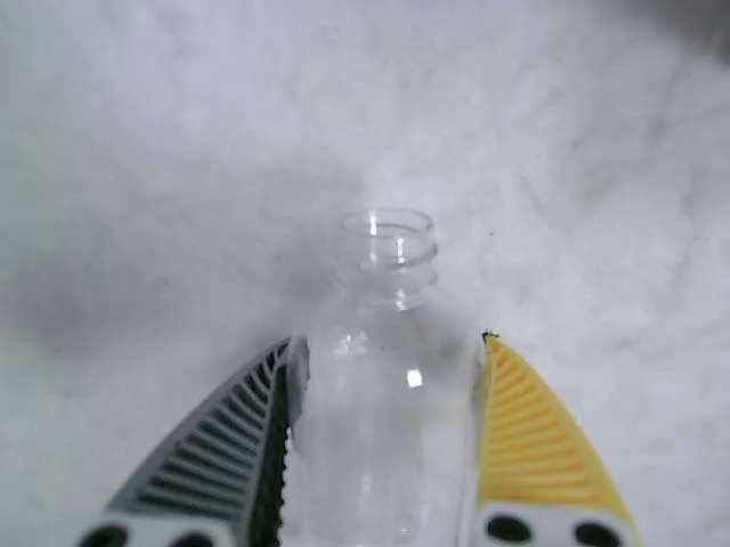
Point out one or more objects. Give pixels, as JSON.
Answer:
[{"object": "clear open-necked bottle", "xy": [382, 389]}]

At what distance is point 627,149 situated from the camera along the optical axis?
11.5cm

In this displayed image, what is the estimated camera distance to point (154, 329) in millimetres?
132

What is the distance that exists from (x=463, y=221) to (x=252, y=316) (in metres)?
0.06

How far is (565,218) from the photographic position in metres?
0.12

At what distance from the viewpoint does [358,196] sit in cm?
11.9

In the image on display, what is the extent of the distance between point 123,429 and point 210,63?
10.0 cm

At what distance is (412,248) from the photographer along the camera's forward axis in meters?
0.12

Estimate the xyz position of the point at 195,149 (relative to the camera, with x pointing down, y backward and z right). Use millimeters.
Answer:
(-28, -116, -39)

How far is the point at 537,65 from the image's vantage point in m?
0.11

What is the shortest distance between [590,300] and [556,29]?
6.3 centimetres

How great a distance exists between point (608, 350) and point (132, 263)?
4.78 inches

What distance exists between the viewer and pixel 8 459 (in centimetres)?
14.8

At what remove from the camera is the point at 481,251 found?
0.404ft

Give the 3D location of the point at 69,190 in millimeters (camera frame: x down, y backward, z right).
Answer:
(-19, -120, -69)

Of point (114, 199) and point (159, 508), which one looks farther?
point (114, 199)

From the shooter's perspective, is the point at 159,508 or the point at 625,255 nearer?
the point at 159,508
